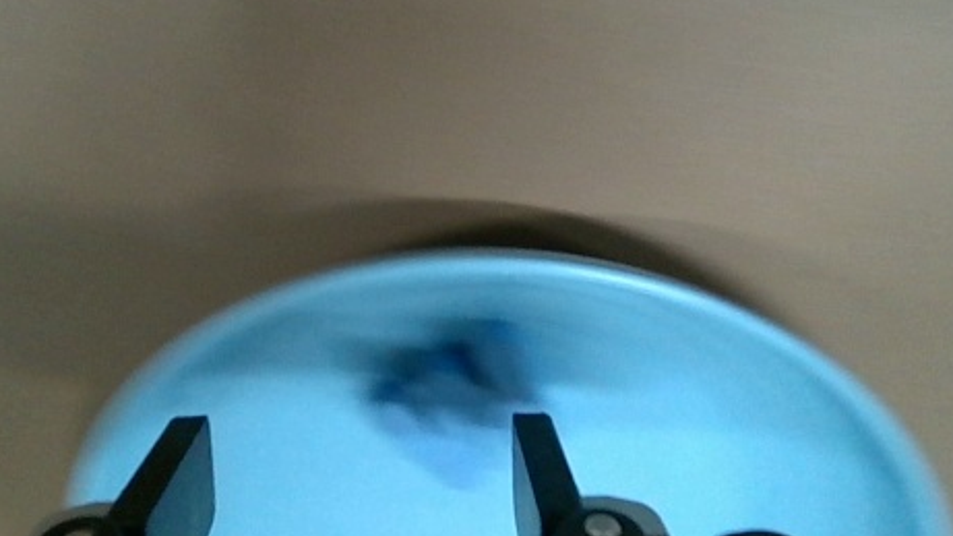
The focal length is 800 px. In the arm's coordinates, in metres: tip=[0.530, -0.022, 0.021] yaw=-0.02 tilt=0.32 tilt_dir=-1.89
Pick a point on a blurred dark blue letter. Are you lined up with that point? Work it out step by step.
Blurred dark blue letter: pixel (441, 379)
Where the gripper would land: (373, 387)
Error right in the picture ≈ 0.016 m
Error up in the picture ≈ 0.003 m
Picture right, in the arm's axes = (cos(yaw), sin(yaw)) = (cos(-0.02), sin(-0.02)) = (1.000, -0.020)
Picture up, in the arm's axes = (-sin(yaw), cos(yaw)) = (0.020, 1.000)
Move = error right * picture right + error up * picture up = 0.016 * (1.000, -0.020) + 0.003 * (0.020, 1.000) = (0.016, 0.003) m
New position = tip + move = (0.530, -0.022) + (0.016, 0.003) = (0.546, -0.019) m
Distance to move = sqrt(0.016^2 + 0.003^2) = 0.016 m
Lined up (within 0.02 m)? 0.016 < 0.02, so yes
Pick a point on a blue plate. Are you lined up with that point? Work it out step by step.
Blue plate: pixel (741, 441)
Where the gripper would land: (373, 387)
Error right in the picture ≈ 0.082 m
Error up in the picture ≈ -0.008 m
Picture right, in the arm's axes = (cos(yaw), sin(yaw)) = (cos(-0.02), sin(-0.02)) = (1.000, -0.020)
Picture up, in the arm's axes = (-sin(yaw), cos(yaw)) = (0.020, 1.000)
Move = error right * picture right + error up * picture up = 0.082 * (1.000, -0.020) + (-0.008) * (0.020, 1.000) = (0.082, -0.010) m
New position = tip + move = (0.530, -0.022) + (0.082, -0.010) = (0.612, -0.032) m
Distance to move = sqrt(0.082^2 + (-0.010)^2) = 0.083 m
Lined up (within 0.02 m)? 0.083 >= 0.02, so no
